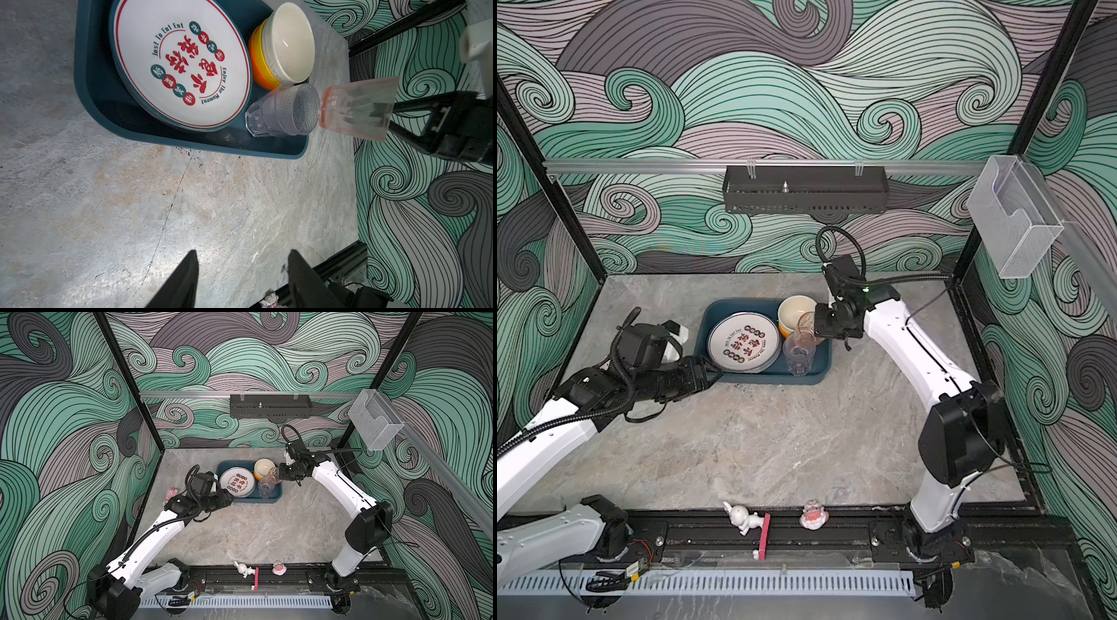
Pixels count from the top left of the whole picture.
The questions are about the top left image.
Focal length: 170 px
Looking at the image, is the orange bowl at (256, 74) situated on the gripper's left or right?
Right
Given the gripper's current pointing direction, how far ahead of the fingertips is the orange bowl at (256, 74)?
About 0.281 meters
